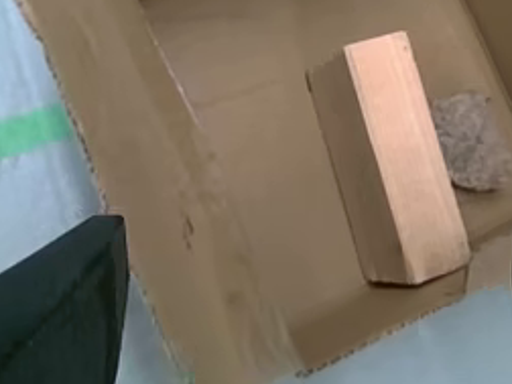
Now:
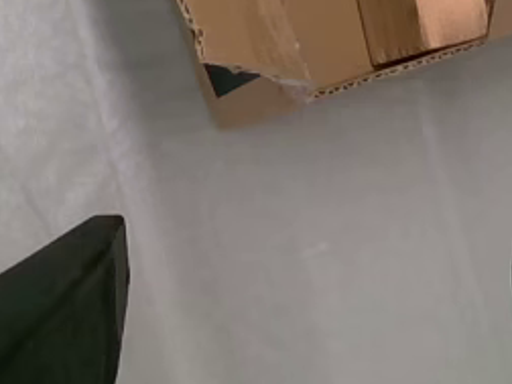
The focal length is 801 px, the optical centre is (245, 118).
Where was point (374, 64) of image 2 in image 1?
[368, 280]
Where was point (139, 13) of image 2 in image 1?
hidden
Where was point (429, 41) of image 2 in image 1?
[415, 276]
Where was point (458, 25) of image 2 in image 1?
[441, 257]
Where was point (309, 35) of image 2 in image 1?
[303, 259]
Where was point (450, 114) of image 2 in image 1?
[443, 318]
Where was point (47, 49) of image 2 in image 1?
hidden
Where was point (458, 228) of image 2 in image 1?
out of view
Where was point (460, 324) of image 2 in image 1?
out of view
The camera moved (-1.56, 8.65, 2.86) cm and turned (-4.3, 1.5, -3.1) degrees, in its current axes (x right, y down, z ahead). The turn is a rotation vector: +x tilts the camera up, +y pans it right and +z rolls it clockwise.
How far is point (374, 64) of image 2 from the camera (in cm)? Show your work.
In image 1: (368, 280)
Lens distortion: small
With the camera's turn undone = (368, 280) rotated by (4.3, -1.5, 3.1) degrees = (338, 224)
Parallax in y = 224 - 64 = 160 px
Pixels from centre = 224 - 118 = 106 px
Depth = (focal length * move down - pixels from centre * move ahead) / parallax = (801 * 8.65 - 106 * 2.86) / 160 = (6928.65 - 303.16) / 160 = 6625.49 / 160 = 41.4 cm
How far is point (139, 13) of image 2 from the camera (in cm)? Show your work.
In image 1: hidden, so can't triangulate
Estimated depth: about 38.2 cm
